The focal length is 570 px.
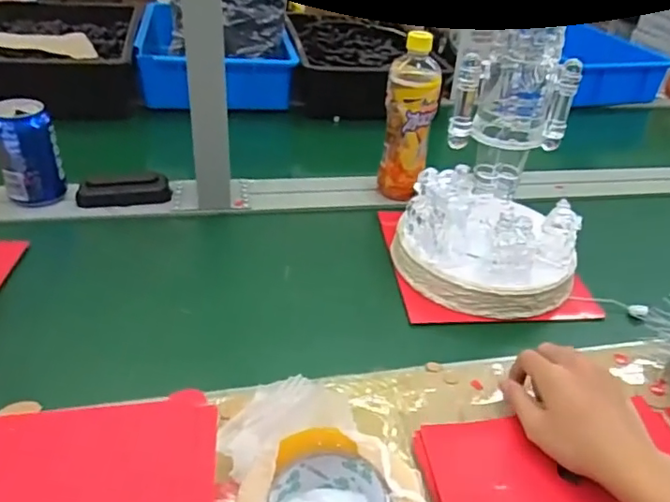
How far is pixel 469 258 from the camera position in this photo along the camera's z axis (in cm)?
61.0

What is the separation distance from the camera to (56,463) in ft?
1.156

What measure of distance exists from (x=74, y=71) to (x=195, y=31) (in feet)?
1.185

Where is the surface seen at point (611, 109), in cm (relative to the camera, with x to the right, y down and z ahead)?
(62.0, -31.9, 123.3)

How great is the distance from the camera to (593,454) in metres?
0.380

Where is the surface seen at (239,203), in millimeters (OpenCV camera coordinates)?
(-122, -61, 748)

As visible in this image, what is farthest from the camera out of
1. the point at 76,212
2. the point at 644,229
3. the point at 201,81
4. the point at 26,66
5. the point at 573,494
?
the point at 644,229

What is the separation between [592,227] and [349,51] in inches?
28.52

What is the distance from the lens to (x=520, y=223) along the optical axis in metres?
0.566

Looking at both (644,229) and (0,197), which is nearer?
(0,197)

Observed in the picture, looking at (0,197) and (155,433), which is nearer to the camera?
(155,433)

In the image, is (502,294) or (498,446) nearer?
(498,446)

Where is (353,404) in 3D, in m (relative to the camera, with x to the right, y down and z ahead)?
(0.016, 0.129, 0.479)

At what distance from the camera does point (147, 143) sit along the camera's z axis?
1034 mm

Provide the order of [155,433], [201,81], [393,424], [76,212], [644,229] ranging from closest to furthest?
[155,433] < [393,424] < [201,81] < [76,212] < [644,229]

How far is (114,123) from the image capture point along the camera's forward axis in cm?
98.1

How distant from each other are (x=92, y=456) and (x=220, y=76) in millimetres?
463

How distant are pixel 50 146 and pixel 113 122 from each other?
0.986 feet

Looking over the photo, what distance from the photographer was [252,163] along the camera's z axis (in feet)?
3.574

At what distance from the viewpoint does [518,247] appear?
1.868ft

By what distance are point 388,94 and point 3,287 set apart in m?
0.482

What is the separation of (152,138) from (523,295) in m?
0.730

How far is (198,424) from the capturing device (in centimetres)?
37.2
